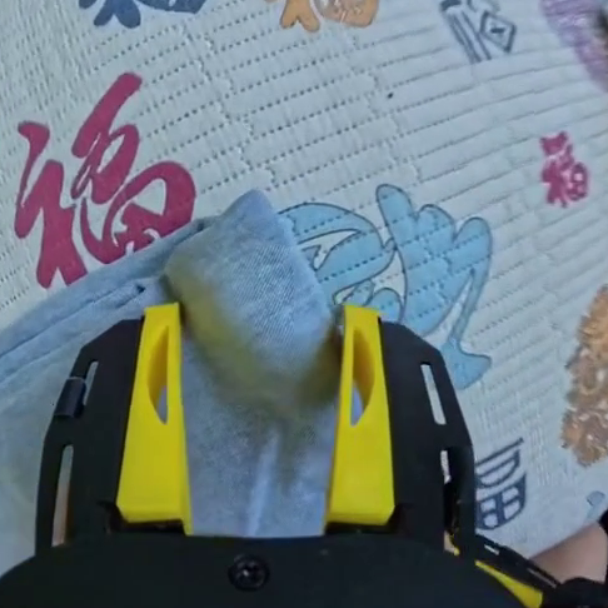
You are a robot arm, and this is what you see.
[request] Need depth of the spot at pixel (95, 54) from the camera. Answer in millimeters.
[reply] 157
[request] Is the gap between the camera and the spot at pixel (499, 232) smaller than 440 mm? Return a boolean.
[reply] true
[request] How far does the spot at pixel (85, 198) lie from the point of view of this shot in millimeters?
[reply] 173
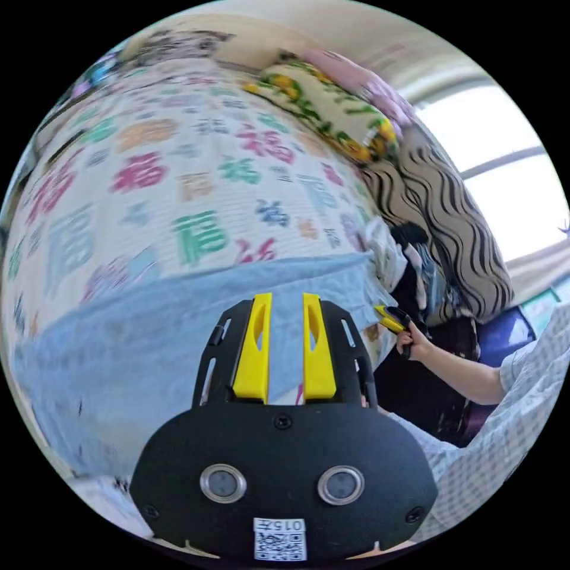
[request] Need depth of the spot at pixel (375, 287) from the camera. Answer in millimeters.
[reply] 593
[request] Is the gap between the camera and the spot at pixel (282, 377) smaller than 200 mm? Return a boolean.
[reply] false
[request] How far does the spot at pixel (233, 278) lie from the point of view of this shot in millimeters?
[reply] 311
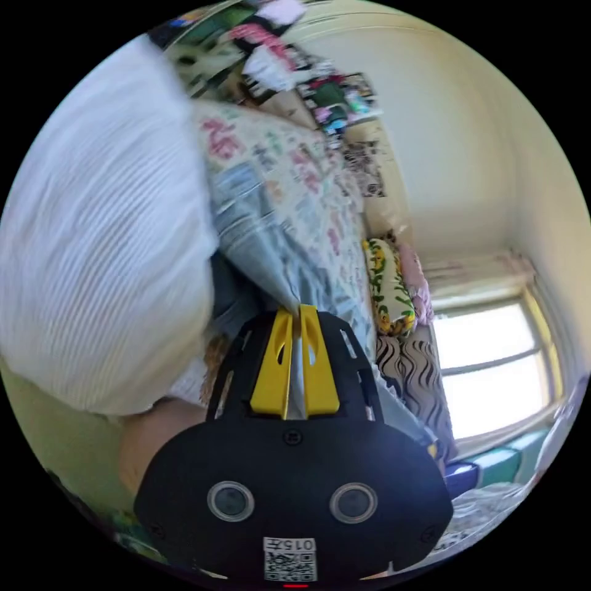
[request] Need depth of the spot at pixel (444, 290) from the camera. Answer in millimeters.
[reply] 1671
[request] Is the gap between the camera and the spot at pixel (412, 285) smaller than 2400 mm? Return a boolean.
[reply] true
[request] How far does the spot at pixel (391, 280) lie from the point of view of this shot in millimeters?
[reply] 1441
